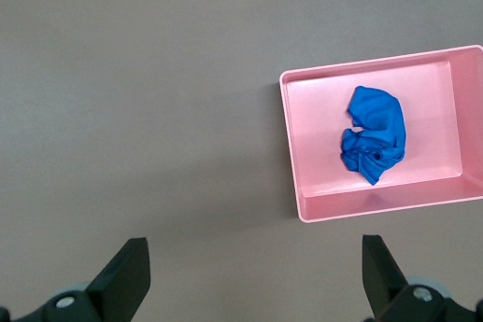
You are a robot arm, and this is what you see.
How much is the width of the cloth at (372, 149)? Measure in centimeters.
10.6 cm
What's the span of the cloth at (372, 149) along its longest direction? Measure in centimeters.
15.9 cm
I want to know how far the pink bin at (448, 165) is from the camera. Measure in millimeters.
664 mm
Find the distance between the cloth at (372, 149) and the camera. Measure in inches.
24.6 in
